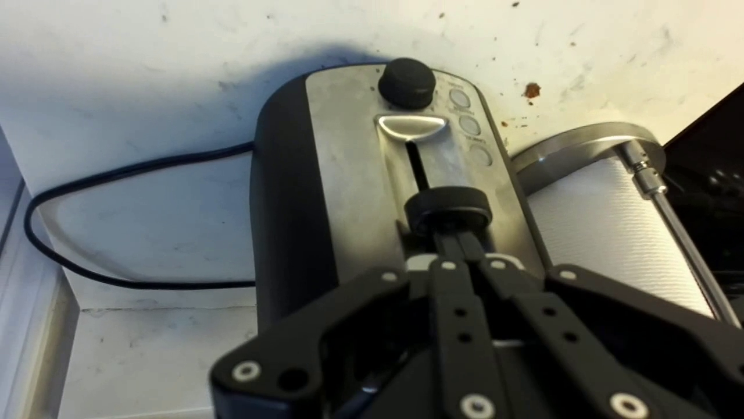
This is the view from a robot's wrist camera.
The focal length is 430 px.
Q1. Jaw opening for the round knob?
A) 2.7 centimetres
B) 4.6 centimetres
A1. A

